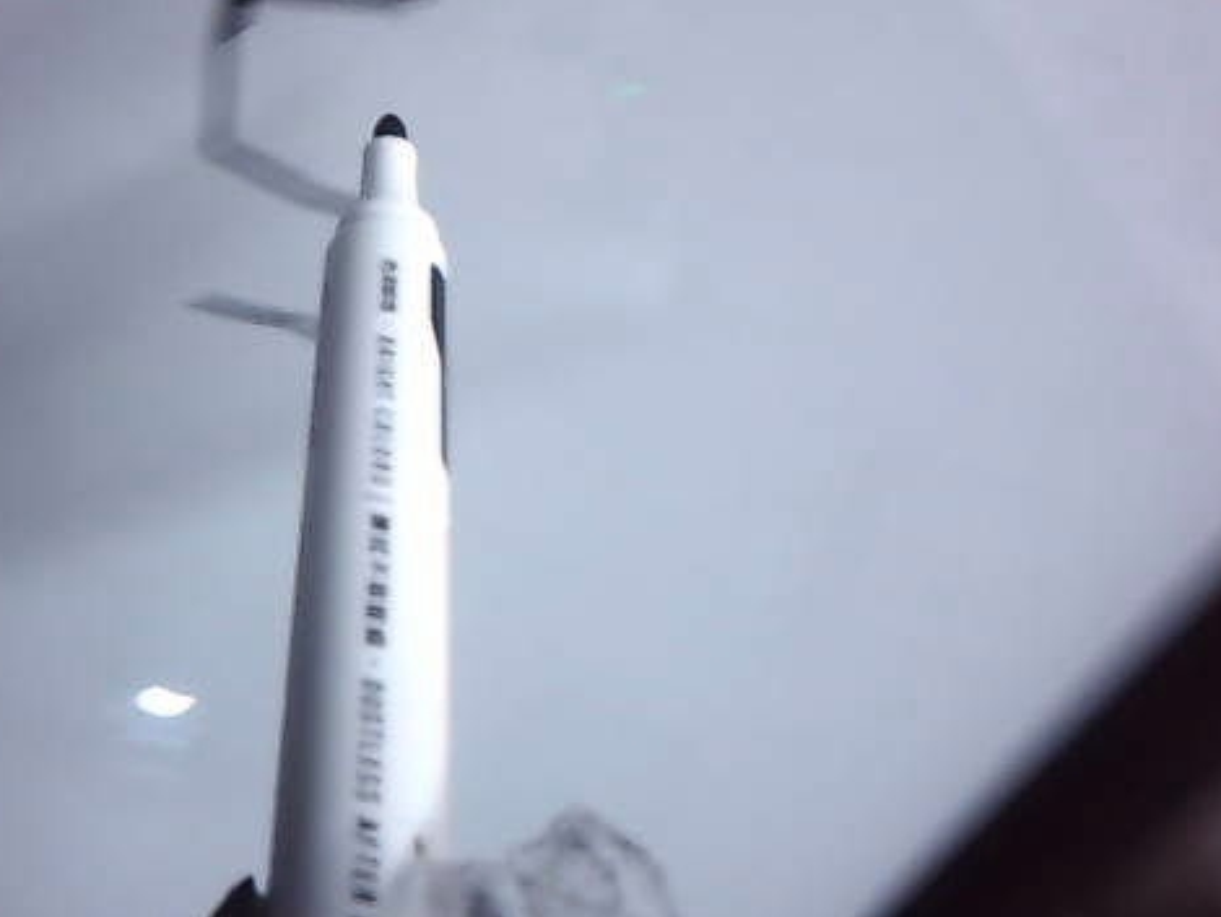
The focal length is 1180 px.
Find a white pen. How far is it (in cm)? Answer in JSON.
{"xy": [365, 723], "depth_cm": 10.0}
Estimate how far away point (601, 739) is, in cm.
34.6
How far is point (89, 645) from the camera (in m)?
0.36
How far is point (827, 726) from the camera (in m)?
0.33
